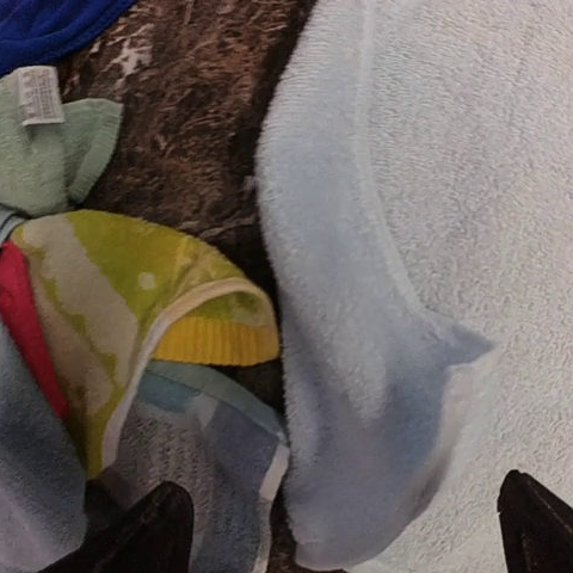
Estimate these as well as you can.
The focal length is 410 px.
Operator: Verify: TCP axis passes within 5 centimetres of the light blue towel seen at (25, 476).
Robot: No
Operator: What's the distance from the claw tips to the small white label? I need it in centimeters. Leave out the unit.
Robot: 18
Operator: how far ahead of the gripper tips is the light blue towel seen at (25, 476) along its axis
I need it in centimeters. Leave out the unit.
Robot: 1
